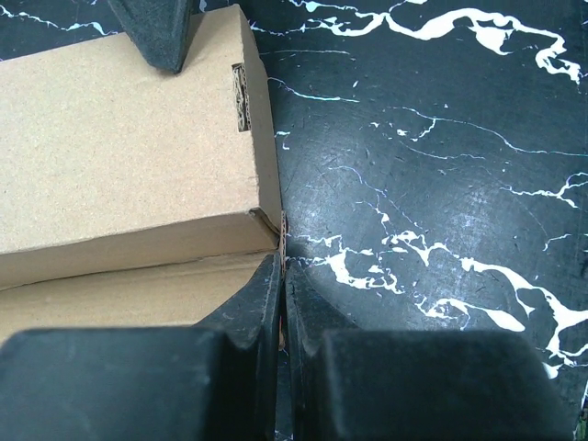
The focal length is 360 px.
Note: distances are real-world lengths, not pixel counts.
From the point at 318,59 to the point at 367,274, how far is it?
0.118 meters

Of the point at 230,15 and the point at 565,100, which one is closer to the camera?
the point at 230,15

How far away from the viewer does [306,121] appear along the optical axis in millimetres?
187

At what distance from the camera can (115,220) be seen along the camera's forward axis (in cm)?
13.2

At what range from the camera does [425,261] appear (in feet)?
0.530

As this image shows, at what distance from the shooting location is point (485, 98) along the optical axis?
6.88 inches

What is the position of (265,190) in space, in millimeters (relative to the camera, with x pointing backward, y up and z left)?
(-140, 12, 8)

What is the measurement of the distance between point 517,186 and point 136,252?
0.172 m

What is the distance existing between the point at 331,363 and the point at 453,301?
142 mm

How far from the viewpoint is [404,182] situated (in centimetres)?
17.1

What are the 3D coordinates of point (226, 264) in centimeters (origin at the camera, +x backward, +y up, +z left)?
(-17.0, -1.9, 2.9)

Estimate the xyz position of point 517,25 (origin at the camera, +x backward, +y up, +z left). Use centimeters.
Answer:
(-18.1, 10.0, -11.7)

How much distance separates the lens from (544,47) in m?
0.176

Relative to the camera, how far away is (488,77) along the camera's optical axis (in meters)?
0.177

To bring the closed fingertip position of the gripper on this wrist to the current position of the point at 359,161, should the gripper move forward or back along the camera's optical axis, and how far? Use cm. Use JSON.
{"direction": "forward", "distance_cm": 2.8}

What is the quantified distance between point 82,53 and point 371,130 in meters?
0.136

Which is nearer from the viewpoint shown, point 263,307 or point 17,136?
point 263,307

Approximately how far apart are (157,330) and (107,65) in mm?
153

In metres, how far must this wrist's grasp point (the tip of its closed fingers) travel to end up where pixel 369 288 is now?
0.043

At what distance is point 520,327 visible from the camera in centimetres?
14.9

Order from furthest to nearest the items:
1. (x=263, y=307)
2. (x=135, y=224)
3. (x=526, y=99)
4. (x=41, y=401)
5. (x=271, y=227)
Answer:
(x=526, y=99) > (x=271, y=227) > (x=135, y=224) > (x=263, y=307) > (x=41, y=401)

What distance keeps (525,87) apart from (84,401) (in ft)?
0.692

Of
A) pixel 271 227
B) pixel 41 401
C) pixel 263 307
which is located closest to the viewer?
pixel 41 401

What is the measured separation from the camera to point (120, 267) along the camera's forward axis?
0.172 m

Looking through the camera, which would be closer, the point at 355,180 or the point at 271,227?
the point at 271,227

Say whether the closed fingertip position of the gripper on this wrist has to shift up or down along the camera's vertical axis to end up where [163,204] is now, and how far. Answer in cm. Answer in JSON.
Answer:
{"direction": "up", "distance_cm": 2.5}

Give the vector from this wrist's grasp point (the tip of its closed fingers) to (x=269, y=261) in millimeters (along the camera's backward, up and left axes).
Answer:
(9, 4, 5)
